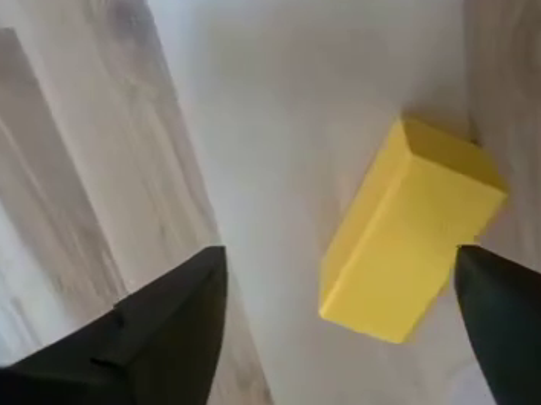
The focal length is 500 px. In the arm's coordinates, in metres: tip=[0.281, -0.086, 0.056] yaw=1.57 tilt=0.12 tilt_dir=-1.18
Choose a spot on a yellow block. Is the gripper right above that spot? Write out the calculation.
Yellow block: pixel (408, 230)
Going straight down, the gripper lands at: (346, 178)
Gap right in the image ≈ 0.017 m
Gap up in the image ≈ -0.002 m
Image right, in the arm's axes = (cos(yaw), sin(yaw)) = (cos(1.57), sin(1.57)) = (0.001, 1.000)
Image up, in the arm's axes = (-sin(yaw), cos(yaw)) = (-1.000, 0.001)
Move = gap right · image right + gap up · image up = 0.017 · (0.001, 1.000) + (-0.002) · (-1.000, 0.001) = (0.002, 0.017) m
Target = tip + move = (0.281, -0.086) + (0.002, 0.017) = (0.283, -0.069) m
Length of the move = √(0.002² + 0.017²) = 0.017 m
Lined up (within 0.02 m)? 0.017 < 0.02, so yes
